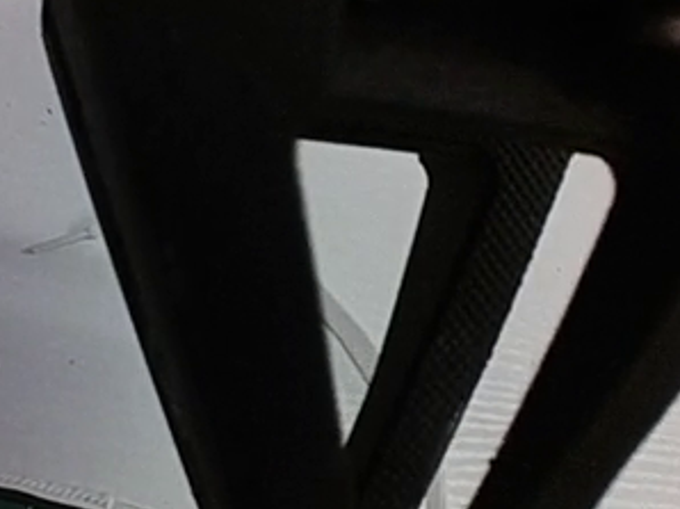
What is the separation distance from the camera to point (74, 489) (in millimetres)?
193

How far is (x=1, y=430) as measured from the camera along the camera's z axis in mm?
196

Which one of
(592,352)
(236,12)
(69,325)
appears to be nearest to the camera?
(236,12)

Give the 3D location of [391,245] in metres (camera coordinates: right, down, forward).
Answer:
(0.017, -0.003, 0.258)

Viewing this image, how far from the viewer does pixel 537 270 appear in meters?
0.270

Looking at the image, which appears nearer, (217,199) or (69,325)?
(217,199)

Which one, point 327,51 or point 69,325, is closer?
point 327,51

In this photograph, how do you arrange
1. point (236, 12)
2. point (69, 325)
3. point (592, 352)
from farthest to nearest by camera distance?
point (69, 325) > point (592, 352) > point (236, 12)

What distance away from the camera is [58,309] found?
21.7 cm

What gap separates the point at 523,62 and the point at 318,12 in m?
0.014

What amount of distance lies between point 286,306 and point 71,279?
19.3 cm

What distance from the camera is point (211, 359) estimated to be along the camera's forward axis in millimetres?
47

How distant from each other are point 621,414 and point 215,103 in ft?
0.130

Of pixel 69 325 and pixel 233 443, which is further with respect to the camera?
pixel 69 325

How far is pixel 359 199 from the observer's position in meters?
0.265

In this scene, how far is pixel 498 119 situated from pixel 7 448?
18.7 centimetres

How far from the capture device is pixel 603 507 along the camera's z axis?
23.1cm

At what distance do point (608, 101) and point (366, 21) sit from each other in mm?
18

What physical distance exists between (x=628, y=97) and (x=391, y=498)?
5.6 centimetres

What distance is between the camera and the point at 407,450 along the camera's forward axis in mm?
89

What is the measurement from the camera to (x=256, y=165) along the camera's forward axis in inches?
1.69

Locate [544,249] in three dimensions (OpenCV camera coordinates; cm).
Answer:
(7.4, -0.2, 27.6)

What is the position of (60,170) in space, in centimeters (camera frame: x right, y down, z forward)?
(-9.1, -2.8, 24.1)
